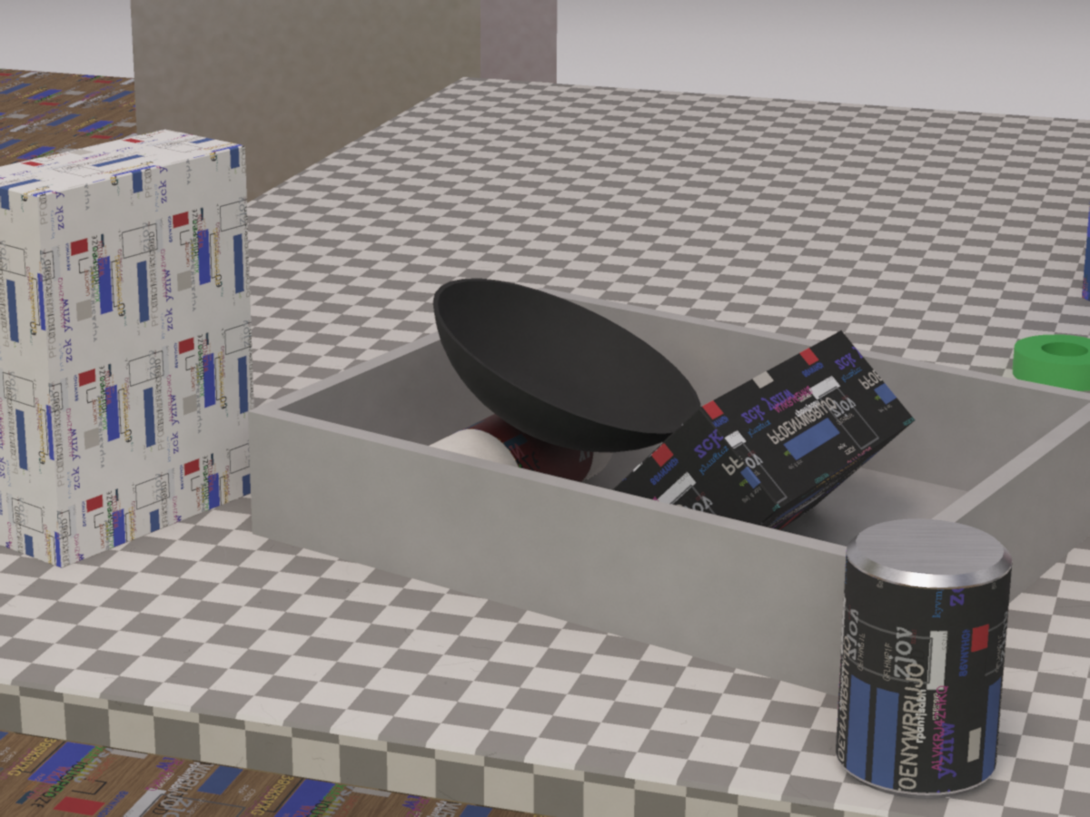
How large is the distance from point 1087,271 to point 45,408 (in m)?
0.871

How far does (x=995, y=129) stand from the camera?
7.830ft

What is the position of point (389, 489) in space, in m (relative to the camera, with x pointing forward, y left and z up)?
(1.302, 0.085, -0.044)

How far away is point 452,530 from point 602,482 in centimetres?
18.1

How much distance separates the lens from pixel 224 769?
2.710 m

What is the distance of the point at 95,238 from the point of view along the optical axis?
128.7 centimetres

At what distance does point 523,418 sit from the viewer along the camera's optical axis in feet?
4.279

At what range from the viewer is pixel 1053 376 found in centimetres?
161.9

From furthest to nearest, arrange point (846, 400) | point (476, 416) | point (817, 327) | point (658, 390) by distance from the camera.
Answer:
point (817, 327) → point (476, 416) → point (658, 390) → point (846, 400)

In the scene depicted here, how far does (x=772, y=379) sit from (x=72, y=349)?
14.96 inches

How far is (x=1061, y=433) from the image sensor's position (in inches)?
51.92

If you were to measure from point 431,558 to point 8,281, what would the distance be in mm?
273

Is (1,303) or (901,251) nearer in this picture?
(1,303)

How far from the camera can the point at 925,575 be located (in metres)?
1.042

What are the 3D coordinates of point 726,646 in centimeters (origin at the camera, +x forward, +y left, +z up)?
(120.5, -9.2, -12.1)

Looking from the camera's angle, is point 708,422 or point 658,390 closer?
point 708,422

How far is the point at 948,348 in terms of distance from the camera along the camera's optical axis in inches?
67.26
